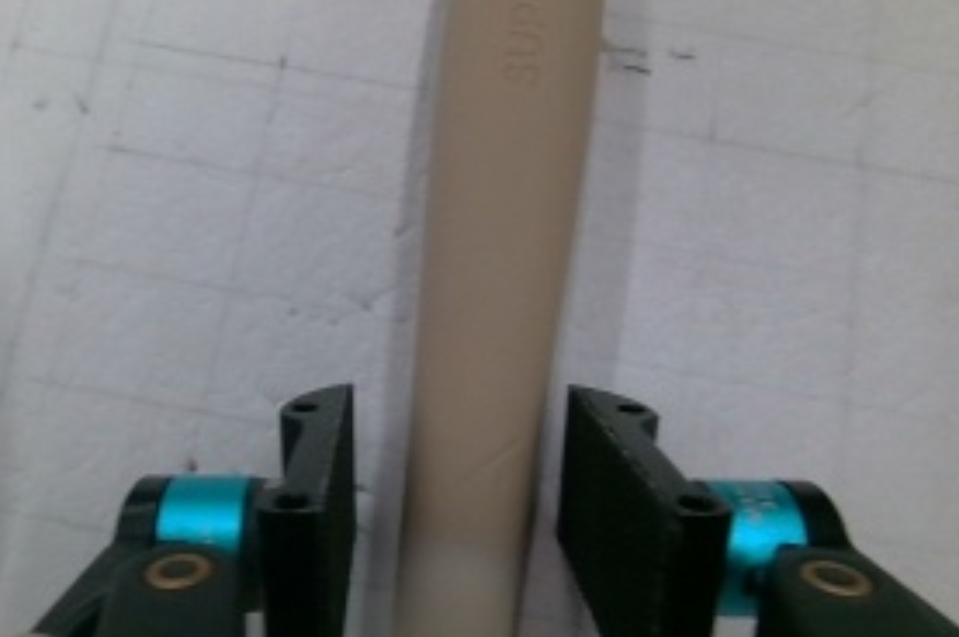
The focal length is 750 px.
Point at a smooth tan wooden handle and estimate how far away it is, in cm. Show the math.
Position in the image: (524, 39)
Edges: (412, 404), (536, 416)
Span in the image = √((536 - 412)² + (416 - 404)²) = 125 px
Actual span ≈ 1.5 cm
Distance from the camera = focal length · actual span / span in the image = 750 · 1.5 / 125 = 9.0 cm
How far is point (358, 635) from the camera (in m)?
0.097
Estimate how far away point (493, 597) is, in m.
0.088
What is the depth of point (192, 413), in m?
0.113
